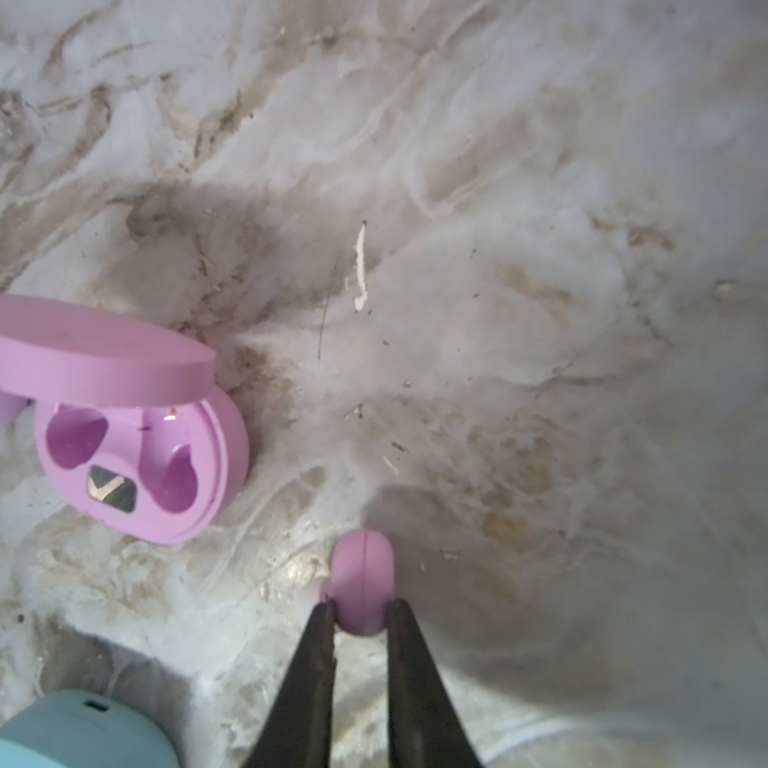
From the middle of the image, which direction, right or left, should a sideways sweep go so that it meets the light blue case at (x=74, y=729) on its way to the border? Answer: left
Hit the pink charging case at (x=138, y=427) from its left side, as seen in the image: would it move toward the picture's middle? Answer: yes
